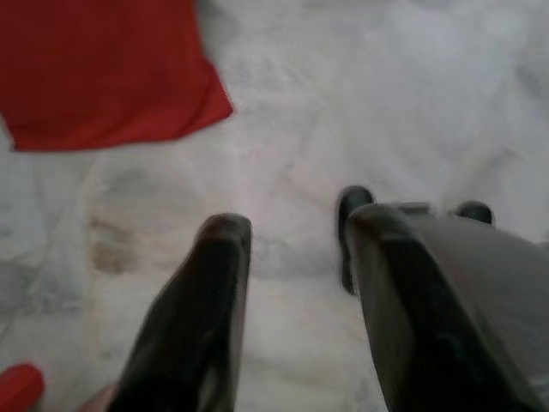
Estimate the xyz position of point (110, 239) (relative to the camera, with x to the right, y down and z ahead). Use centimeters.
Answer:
(-30.9, 6.1, 64.3)

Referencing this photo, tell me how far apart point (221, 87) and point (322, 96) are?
0.175 m

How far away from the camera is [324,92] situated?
0.607m

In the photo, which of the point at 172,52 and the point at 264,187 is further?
the point at 264,187

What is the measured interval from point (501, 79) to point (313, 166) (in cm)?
36.1

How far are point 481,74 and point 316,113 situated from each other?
0.296 metres

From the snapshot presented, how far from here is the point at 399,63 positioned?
23.60 inches

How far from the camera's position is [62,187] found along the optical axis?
63.5 centimetres

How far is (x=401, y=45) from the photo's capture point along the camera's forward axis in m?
0.596

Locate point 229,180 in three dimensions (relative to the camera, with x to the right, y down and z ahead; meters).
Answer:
(-0.085, -0.046, 0.624)

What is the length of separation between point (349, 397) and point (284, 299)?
9.11 inches

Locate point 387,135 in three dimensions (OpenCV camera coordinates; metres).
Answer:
(0.196, -0.126, 0.612)

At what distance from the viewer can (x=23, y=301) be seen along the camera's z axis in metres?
0.661

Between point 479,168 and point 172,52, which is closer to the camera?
point 172,52

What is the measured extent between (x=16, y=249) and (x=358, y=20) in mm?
751

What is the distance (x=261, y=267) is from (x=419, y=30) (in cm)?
50.0

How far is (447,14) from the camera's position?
59.1cm

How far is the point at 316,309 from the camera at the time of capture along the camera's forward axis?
0.644m

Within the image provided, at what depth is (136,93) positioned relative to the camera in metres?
0.518

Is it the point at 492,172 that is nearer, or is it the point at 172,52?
the point at 172,52

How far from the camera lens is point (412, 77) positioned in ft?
1.972
